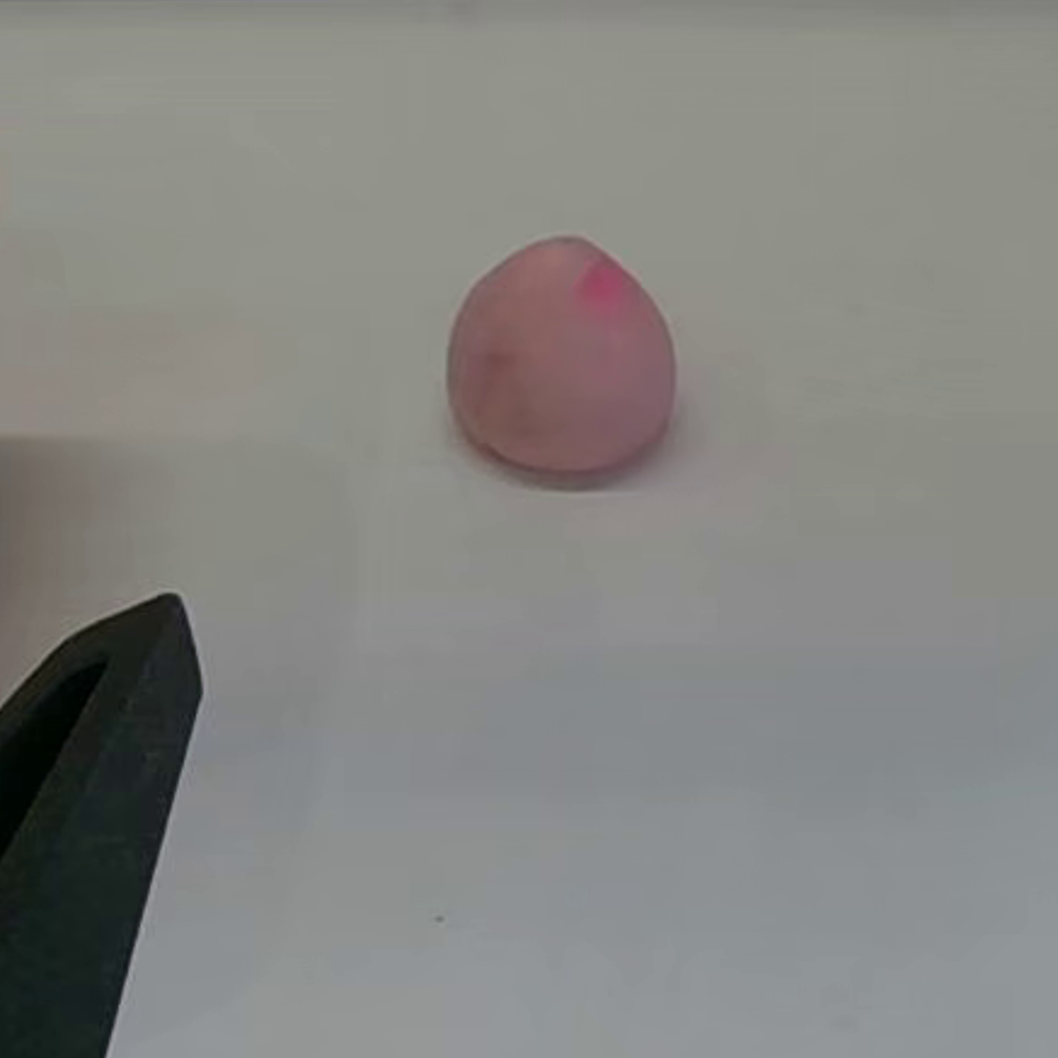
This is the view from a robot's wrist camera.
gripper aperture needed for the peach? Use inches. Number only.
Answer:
2.3
